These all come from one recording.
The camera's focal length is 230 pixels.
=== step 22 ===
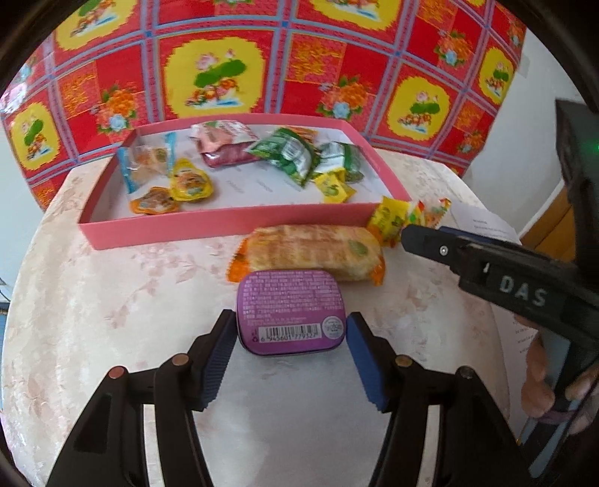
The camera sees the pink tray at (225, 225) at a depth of 16cm.
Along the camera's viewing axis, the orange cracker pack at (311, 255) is 14cm out.
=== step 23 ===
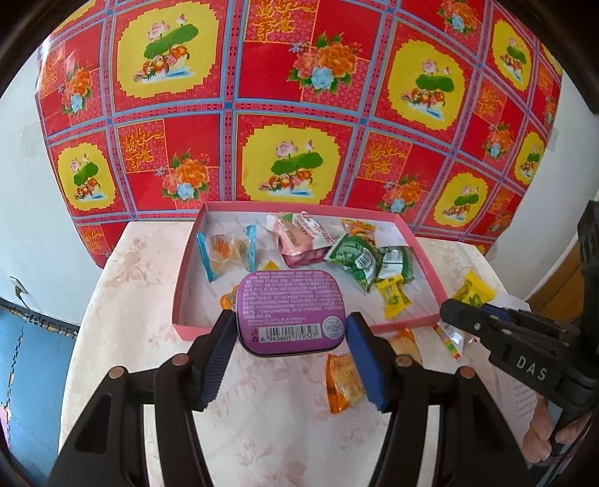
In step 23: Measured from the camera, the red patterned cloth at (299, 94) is 19cm away.
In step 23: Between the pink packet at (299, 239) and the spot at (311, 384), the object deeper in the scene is the pink packet at (299, 239).
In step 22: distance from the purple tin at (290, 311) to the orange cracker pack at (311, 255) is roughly 4cm
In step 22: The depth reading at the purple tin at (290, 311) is 11cm.
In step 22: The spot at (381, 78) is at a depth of 22cm.
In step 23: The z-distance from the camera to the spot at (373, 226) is 31cm.
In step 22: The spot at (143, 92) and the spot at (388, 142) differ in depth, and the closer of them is the spot at (143, 92).
